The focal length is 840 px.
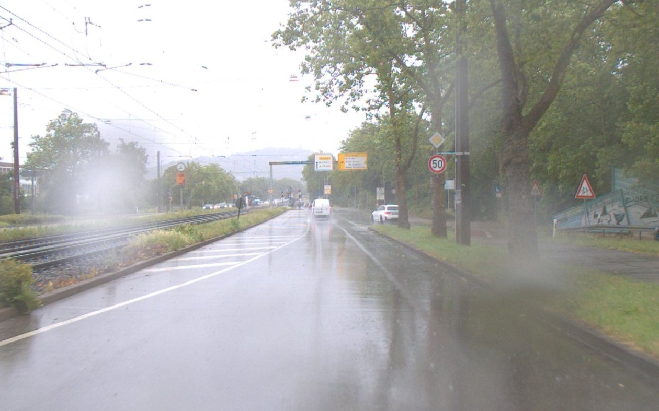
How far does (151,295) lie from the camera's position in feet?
45.6

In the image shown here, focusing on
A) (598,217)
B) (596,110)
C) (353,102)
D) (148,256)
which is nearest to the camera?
(148,256)

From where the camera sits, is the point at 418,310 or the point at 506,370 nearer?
the point at 506,370

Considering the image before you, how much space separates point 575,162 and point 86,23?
3169 centimetres

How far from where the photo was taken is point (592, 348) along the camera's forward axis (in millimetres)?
9253

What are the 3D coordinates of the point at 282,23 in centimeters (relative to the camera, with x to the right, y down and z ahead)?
(-174, -635, 3097)

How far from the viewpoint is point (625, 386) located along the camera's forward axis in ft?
23.3

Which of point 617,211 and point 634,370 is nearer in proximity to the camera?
point 634,370

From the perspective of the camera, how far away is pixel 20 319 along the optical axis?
11.0m

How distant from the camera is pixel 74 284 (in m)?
14.1

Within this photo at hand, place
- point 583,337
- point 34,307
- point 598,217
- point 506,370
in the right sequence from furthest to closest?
point 598,217 > point 506,370 > point 34,307 > point 583,337

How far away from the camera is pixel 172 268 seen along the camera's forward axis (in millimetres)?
19212

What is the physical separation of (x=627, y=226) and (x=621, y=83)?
27.8ft

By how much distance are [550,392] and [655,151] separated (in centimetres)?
3929

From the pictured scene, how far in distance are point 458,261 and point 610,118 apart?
34369 millimetres

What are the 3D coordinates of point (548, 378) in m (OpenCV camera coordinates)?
(1.94, 1.47, 7.46)

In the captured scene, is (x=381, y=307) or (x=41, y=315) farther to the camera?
(x=381, y=307)

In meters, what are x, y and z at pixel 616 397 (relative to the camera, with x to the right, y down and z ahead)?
(2.35, 1.50, 6.87)

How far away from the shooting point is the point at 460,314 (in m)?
27.8

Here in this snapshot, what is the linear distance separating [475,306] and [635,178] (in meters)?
23.1

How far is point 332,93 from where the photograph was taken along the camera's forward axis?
139 feet

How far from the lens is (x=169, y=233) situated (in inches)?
1056

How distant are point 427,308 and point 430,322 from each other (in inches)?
21.5
